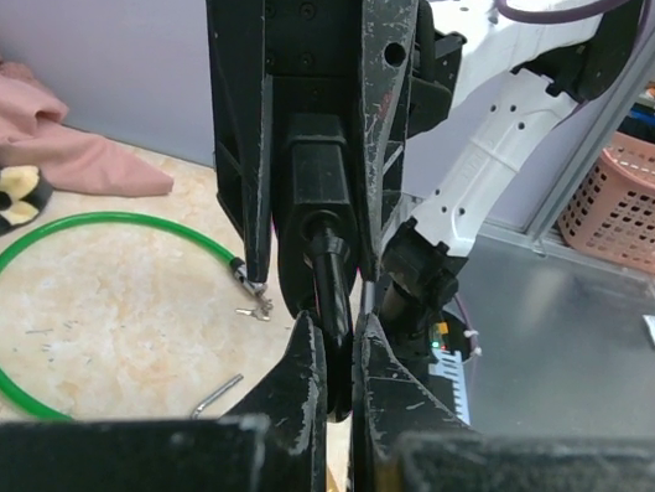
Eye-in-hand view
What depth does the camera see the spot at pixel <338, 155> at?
about 168 millimetres
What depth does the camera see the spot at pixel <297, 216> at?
about 154 millimetres
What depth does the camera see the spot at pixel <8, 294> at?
about 567 millimetres
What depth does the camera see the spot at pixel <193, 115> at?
about 872 millimetres
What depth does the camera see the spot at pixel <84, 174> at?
about 716 millimetres
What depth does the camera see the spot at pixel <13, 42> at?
about 831 millimetres
